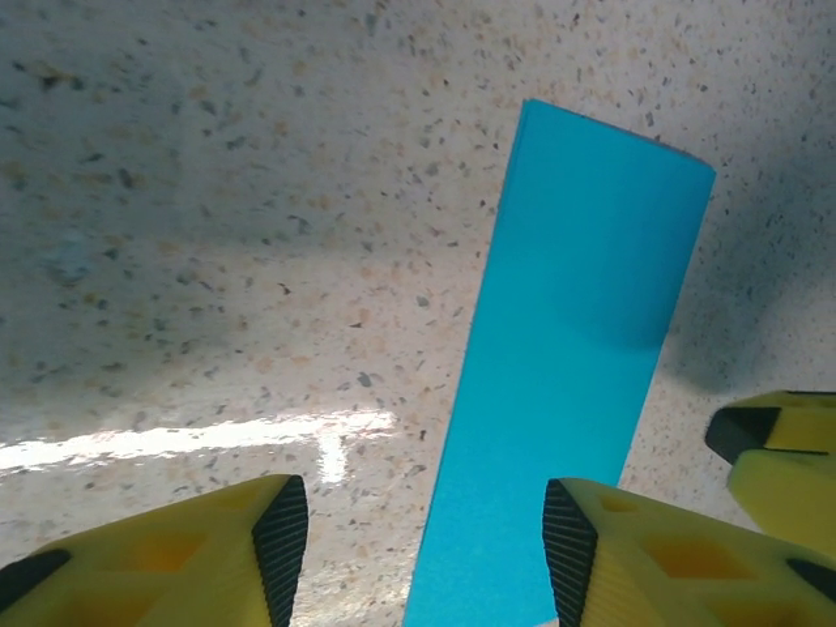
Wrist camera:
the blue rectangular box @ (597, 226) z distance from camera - 16.6 cm
